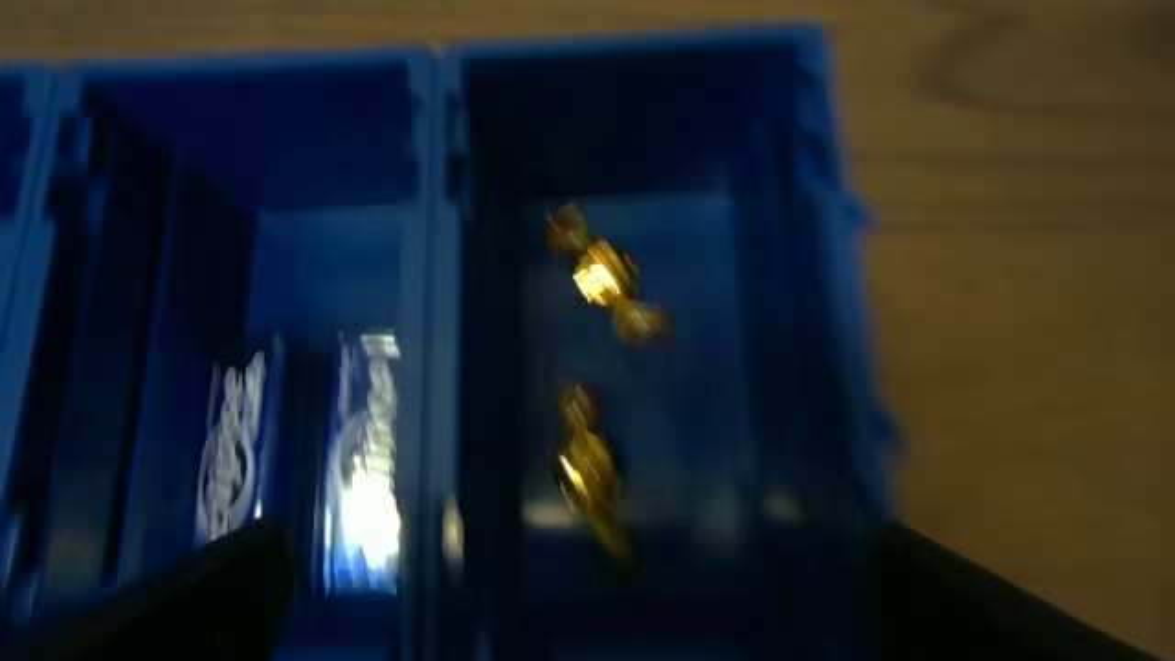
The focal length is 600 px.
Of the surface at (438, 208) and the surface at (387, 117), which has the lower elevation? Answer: surface at (387, 117)
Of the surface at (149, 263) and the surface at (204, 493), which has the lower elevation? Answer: surface at (204, 493)
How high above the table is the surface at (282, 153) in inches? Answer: 1.8
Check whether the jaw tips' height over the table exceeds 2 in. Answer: Yes.
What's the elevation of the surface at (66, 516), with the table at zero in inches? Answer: 2.6
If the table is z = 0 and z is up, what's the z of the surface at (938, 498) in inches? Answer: 0.0
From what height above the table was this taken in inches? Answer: 8.4
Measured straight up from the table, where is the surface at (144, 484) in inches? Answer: 1.7
